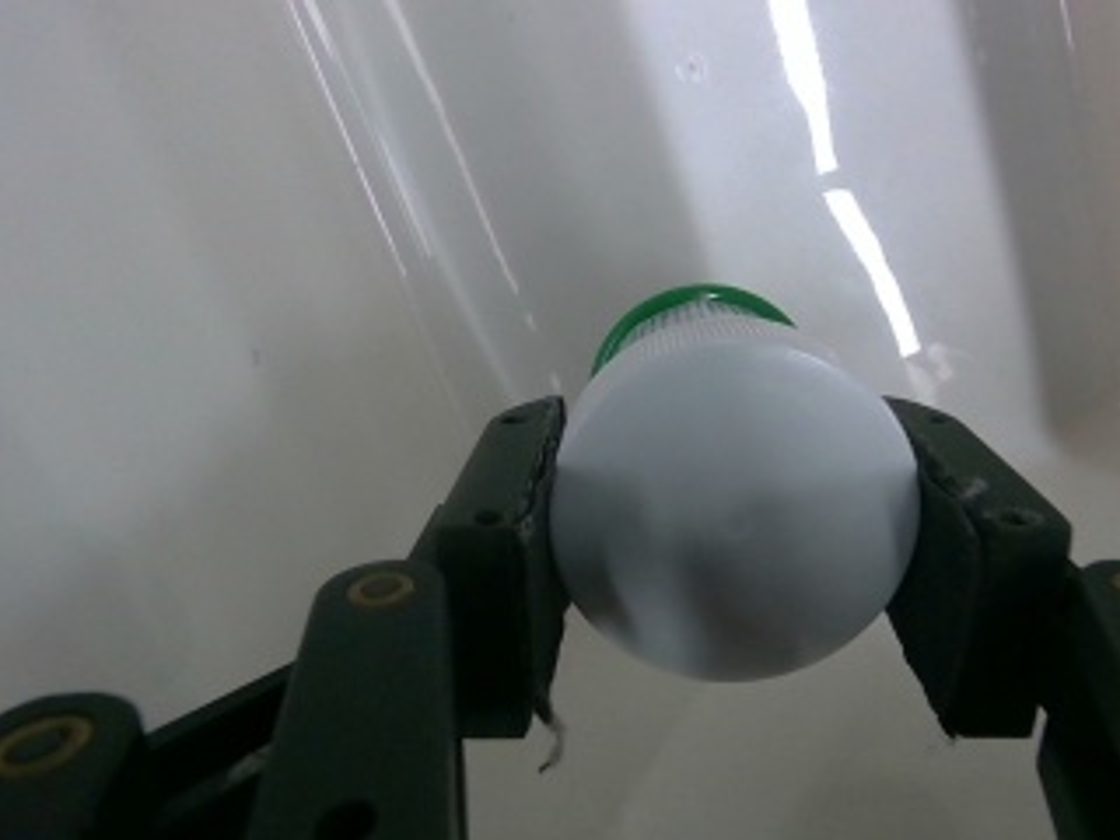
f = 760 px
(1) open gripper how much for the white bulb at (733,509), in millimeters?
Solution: 41 millimeters
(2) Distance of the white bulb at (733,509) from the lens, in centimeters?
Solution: 8.3 centimeters
